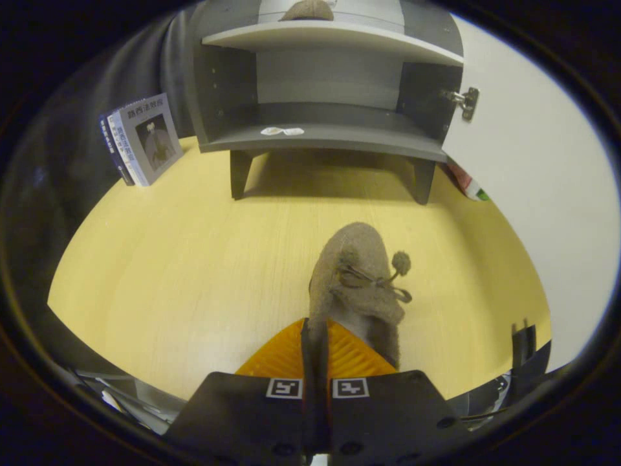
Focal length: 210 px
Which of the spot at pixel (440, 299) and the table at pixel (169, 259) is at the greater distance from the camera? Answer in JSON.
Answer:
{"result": "table at pixel (169, 259)"}
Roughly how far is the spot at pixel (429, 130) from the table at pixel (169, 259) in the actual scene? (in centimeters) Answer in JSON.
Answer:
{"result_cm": 49.3}
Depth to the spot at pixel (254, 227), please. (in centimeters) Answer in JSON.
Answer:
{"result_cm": 29.7}
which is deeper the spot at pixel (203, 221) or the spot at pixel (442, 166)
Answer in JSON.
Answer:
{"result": "spot at pixel (442, 166)"}
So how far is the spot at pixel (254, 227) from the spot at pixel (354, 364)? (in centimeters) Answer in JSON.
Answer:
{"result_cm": 24.9}
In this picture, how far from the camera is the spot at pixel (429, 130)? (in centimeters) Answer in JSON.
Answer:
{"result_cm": 29.9}
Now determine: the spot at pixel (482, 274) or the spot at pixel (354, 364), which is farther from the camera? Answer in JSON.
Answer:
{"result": "spot at pixel (482, 274)"}
